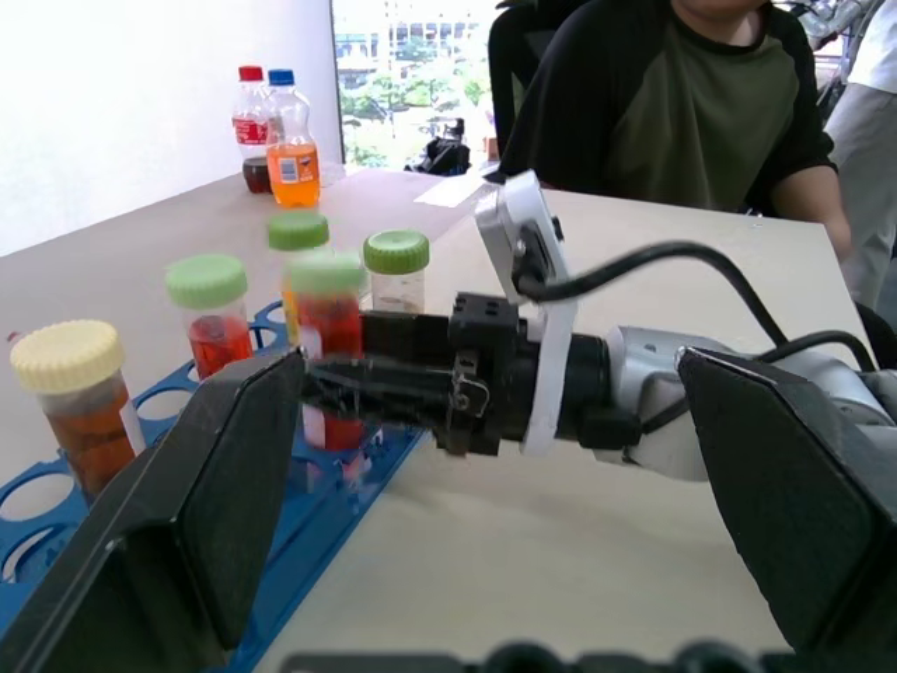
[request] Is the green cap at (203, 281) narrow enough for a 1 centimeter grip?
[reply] no
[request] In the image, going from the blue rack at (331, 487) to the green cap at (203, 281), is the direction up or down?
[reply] up
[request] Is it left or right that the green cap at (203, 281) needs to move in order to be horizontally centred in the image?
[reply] right
